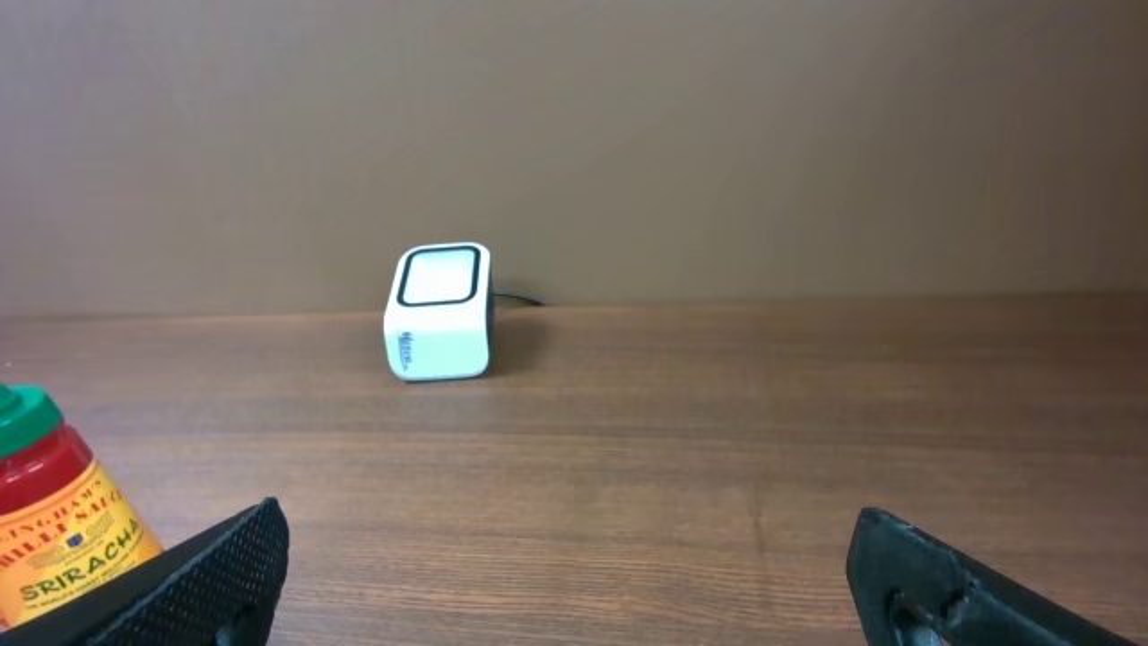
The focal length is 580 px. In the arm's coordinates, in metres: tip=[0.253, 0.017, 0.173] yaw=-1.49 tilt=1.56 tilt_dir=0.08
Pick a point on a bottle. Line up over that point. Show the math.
Bottle: pixel (78, 539)
Going straight down, the gripper lands: below the image
Gap right in the image ≈ -0.199 m
Gap up in the image ≈ 0.095 m
Image right, in the arm's axes = (cos(yaw), sin(yaw)) = (cos(-1.49), sin(-1.49)) = (0.081, -0.997)
Image up, in the arm's axes = (-sin(yaw), cos(yaw)) = (0.997, 0.081)
Move = gap right × image right + gap up × image up = -0.199 × (0.081, -0.997) + 0.095 × (0.997, 0.081) = (0.079, 0.206) m
New position = tip + move = (0.253, 0.017) + (0.079, 0.206) = (0.332, 0.223) m
Distance to move = √(0.079² + 0.206²) = 0.221 m
Lined up already (within 0.02 m)? 0.221 ≥ 0.02, so no
